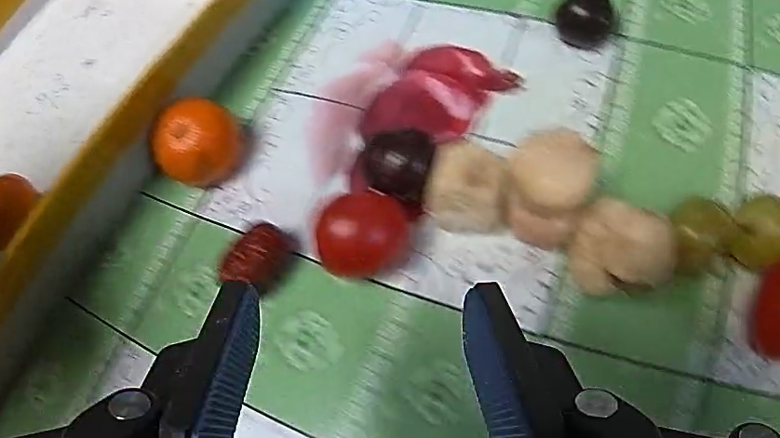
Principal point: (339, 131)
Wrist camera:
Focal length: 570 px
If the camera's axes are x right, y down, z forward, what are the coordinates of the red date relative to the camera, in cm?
(-3.3, 3.6, 19.4)
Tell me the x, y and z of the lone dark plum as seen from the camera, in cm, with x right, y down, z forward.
(9.5, -5.4, 21.9)
